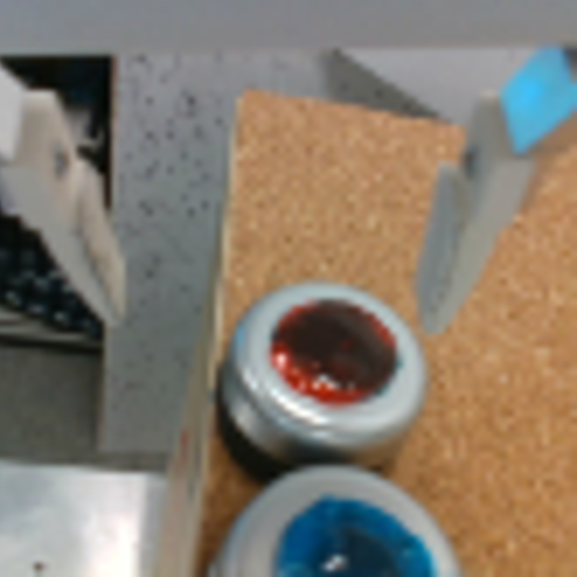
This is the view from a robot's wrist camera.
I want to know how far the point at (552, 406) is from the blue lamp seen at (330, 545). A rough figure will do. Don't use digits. one hundred forty millimetres
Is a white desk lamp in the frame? no
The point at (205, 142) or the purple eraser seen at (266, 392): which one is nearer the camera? no purple eraser in this image
